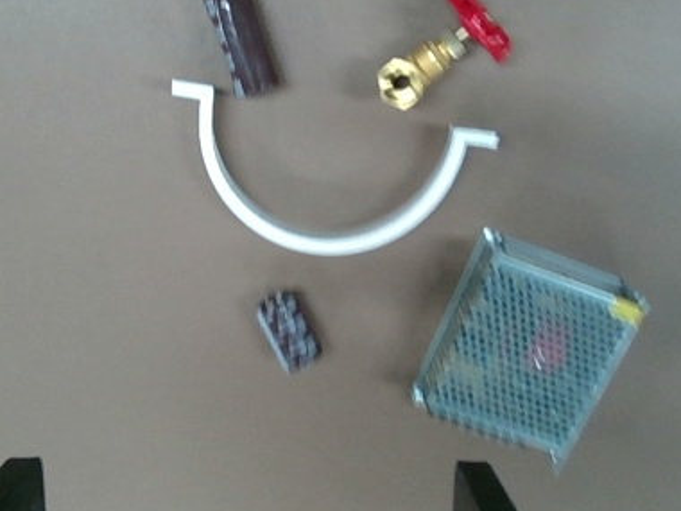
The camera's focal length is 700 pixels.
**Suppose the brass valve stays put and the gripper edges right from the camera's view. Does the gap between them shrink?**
Yes.

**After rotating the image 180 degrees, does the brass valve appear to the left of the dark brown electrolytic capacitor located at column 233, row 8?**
Yes.

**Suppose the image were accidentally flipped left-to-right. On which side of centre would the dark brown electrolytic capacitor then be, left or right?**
Right.

